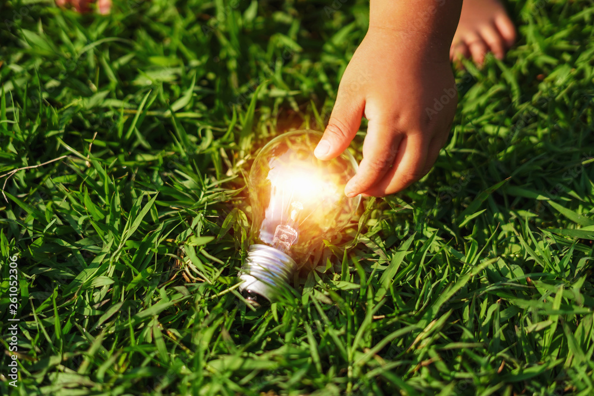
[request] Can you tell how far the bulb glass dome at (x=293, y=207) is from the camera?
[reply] Approximately 26cm.
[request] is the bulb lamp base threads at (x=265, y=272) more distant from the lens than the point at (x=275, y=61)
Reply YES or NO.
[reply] NO.
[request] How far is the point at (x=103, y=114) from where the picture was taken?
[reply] Approximately 31cm.
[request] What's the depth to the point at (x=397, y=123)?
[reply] Approximately 25cm.
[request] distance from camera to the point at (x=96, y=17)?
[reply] Approximately 36cm.
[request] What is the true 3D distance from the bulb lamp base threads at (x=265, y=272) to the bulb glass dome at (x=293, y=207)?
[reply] Approximately 4cm.
